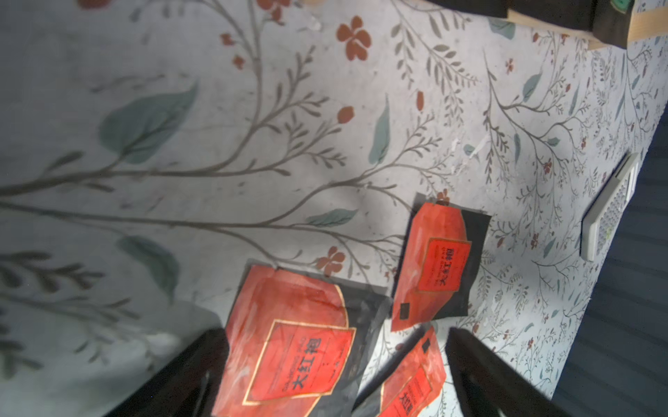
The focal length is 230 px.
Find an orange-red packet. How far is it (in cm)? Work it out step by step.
Pixel: (448, 230)
Edge pixels: (427, 321), (454, 207)
Size in the image = sqrt((454 - 427)**2 + (321 - 207)**2) = 117 px
Actual size ~ 7.9 cm
Depth = focal length * actual size / size in the image = 230 * 7.9 / 117 = 15.5 cm
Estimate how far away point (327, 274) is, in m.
0.119
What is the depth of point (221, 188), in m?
0.086
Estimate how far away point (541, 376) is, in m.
0.386
